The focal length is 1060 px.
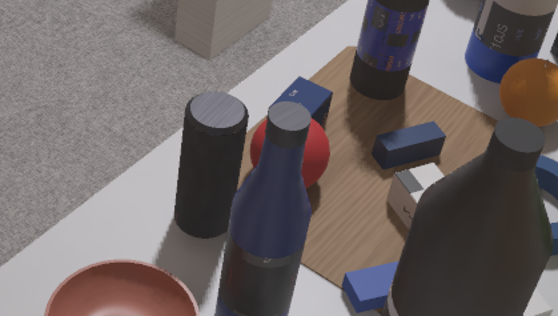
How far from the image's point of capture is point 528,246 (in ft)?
2.138

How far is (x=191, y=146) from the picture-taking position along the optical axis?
2.868 ft

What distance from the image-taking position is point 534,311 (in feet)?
2.931

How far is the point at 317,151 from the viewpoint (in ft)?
3.169

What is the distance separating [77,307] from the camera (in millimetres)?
866

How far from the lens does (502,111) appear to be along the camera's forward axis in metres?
1.136

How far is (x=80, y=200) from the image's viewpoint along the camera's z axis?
7.125 ft

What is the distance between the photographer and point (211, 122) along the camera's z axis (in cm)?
85.9
